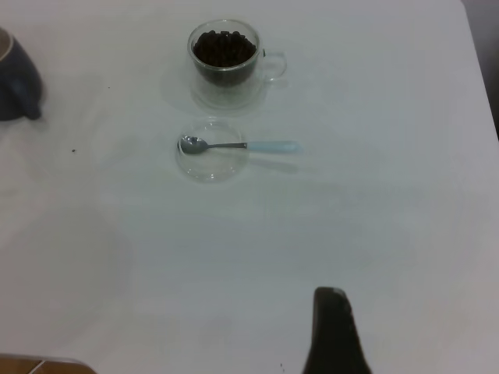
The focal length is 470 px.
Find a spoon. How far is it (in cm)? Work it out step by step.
Position in the image: (192, 146)
Edges: (178, 144), (299, 150)
Span in the image = sqrt((299 - 178)^2 + (150 - 144)^2) = 121 px
True span ≈ 14.6 cm
Depth = focal length * true span / span in the image = 470 * 14.6 / 121 = 56.7 cm
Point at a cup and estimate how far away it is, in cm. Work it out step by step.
Position in the image: (229, 87)
Edges: (198, 99), (256, 30)
Span in the image = sqrt((256 - 198)^2 + (99 - 30)^2) = 90 px
True span ≈ 11.2 cm
Depth = focal length * true span / span in the image = 470 * 11.2 / 90 = 58.5 cm
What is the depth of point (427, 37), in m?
0.658
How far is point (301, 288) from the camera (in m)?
0.479
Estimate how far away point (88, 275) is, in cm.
49.0
